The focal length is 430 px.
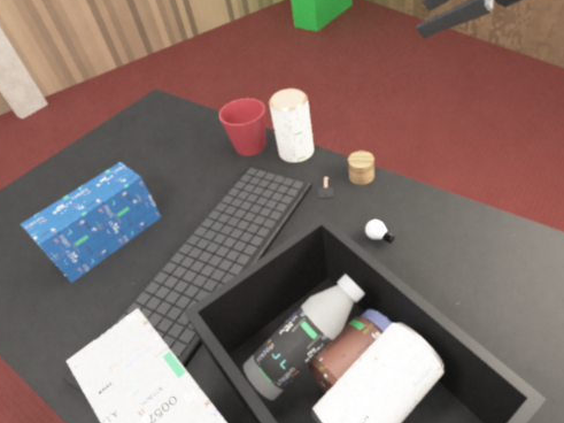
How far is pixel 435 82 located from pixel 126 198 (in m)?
2.247

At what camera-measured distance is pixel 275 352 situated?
0.458 metres

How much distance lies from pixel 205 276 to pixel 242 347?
12.6cm

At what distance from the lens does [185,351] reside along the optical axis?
1.876 ft

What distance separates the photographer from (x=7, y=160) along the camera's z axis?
2526mm

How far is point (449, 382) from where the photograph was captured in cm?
48.2

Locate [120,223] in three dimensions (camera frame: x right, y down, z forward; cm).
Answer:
(-25.5, 1.8, 70.8)

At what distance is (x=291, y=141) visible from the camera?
2.531 feet

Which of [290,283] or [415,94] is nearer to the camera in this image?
[290,283]

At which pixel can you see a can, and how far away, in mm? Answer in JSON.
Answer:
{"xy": [292, 124], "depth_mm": 744}

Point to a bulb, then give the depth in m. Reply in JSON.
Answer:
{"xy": [378, 231], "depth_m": 0.642}

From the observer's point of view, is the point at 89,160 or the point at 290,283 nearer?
the point at 290,283

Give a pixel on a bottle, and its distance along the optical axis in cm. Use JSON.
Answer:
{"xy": [301, 338], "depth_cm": 45.4}

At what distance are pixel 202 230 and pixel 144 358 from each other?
0.378m

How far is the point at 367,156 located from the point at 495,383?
425mm

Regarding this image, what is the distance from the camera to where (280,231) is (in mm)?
699

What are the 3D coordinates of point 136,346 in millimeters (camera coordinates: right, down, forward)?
(-111, 103, 345)

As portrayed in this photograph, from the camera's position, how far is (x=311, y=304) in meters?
0.465

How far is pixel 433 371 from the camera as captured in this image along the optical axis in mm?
401
